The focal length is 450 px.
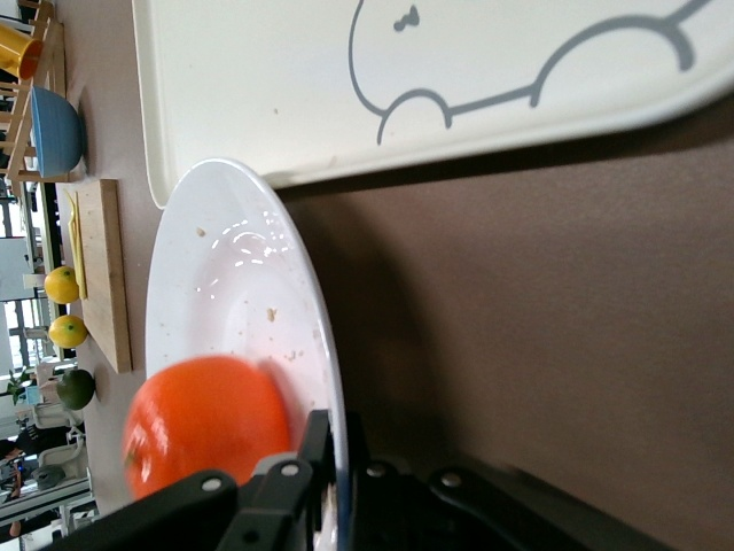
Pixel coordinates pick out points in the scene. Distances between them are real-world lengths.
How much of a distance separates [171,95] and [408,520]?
0.33 metres

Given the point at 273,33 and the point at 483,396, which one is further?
the point at 273,33

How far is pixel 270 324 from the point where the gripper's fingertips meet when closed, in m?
0.08

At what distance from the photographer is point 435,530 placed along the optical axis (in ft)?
0.34

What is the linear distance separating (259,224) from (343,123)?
0.07 metres

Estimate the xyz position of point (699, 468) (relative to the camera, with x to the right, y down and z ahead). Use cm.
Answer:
(6.8, 3.9, 9.1)

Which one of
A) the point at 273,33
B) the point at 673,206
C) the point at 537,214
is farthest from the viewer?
the point at 273,33

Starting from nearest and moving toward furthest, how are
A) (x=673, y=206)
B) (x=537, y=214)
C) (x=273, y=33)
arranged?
1. (x=673, y=206)
2. (x=537, y=214)
3. (x=273, y=33)

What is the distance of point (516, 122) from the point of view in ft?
0.37

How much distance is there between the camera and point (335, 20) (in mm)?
164

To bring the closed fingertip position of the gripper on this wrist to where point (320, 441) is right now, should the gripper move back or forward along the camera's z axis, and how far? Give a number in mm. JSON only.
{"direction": "back", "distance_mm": 29}

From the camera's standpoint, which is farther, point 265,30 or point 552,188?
point 265,30

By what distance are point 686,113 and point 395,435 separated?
130 millimetres

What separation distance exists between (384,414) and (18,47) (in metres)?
0.92

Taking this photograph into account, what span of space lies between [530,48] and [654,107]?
0.04 m

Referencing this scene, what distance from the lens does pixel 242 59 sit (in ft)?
0.74

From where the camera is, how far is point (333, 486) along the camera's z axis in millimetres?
129

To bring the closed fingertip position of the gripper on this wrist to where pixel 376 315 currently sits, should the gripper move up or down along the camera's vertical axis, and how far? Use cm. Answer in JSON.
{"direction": "up", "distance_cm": 4.6}

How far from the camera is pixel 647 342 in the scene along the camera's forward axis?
0.314 feet

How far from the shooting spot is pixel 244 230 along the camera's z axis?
21.7 centimetres

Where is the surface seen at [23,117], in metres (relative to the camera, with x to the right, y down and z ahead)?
(-0.626, -0.288, 0.795)

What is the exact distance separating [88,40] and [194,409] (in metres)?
0.59

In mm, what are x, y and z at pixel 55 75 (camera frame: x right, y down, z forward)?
(-552, -355, 773)

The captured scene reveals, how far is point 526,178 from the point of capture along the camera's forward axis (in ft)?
0.38

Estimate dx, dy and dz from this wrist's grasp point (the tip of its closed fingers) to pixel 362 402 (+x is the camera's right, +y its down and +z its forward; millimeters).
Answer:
(8, -10, 13)

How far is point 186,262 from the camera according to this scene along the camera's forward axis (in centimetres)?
24.9

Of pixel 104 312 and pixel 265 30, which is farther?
pixel 104 312
